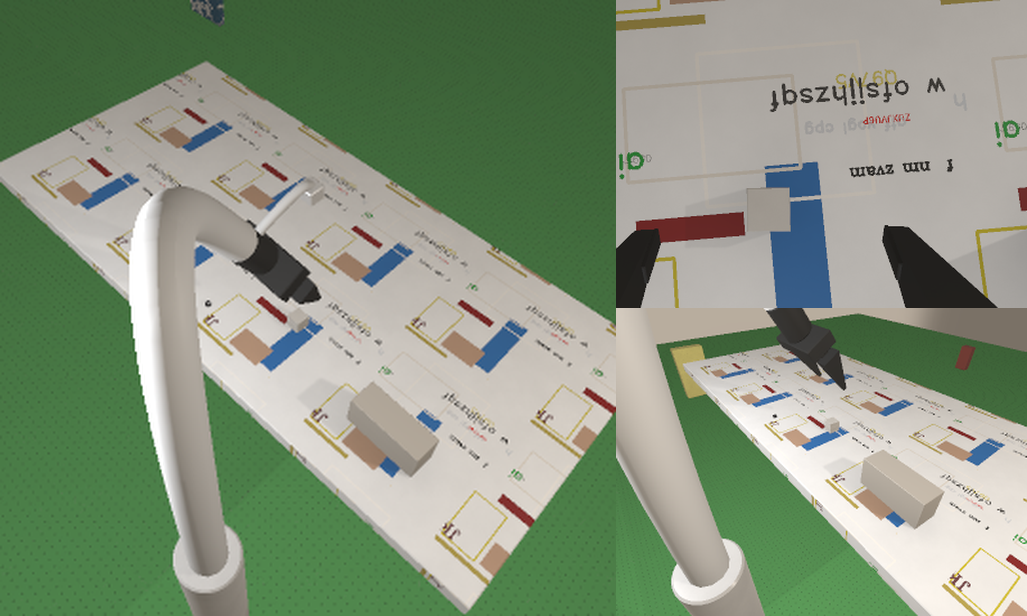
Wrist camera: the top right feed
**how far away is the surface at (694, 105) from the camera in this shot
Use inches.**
From the lens, the surface at (694, 105) is about 10.7 in away.

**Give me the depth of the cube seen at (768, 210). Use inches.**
From where the picture was taken, the cube seen at (768, 210) is about 9.8 in away.

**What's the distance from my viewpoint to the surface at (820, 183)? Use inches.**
The distance between the lens and the surface at (820, 183) is 11.0 in.

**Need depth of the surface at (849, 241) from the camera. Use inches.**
The distance between the lens and the surface at (849, 241) is 11.0 in.

